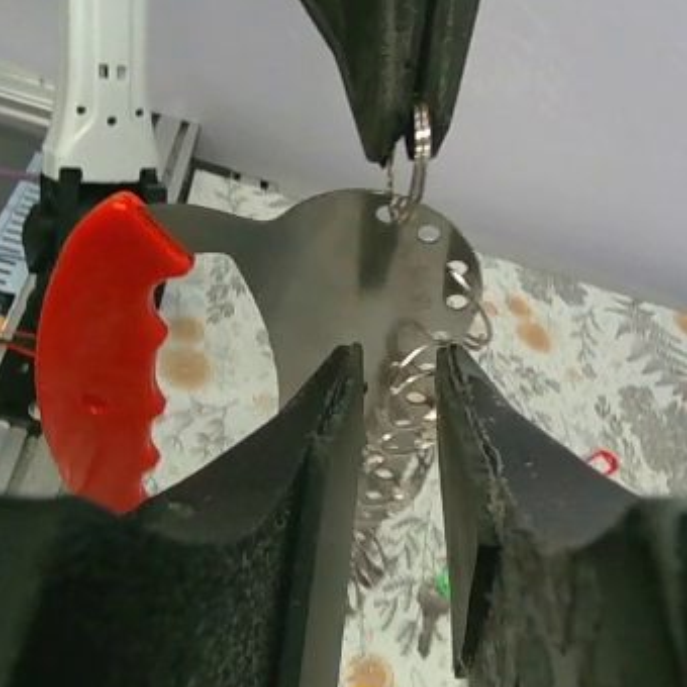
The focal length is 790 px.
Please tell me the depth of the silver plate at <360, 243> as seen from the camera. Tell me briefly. The depth is 158mm.
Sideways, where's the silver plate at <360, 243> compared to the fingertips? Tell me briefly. Looks like 8mm left.
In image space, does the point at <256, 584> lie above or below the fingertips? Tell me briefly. In the 2D image, the point at <256, 584> is below the fingertips.
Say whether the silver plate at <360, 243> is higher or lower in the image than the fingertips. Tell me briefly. In the image, the silver plate at <360, 243> appears higher than the fingertips.
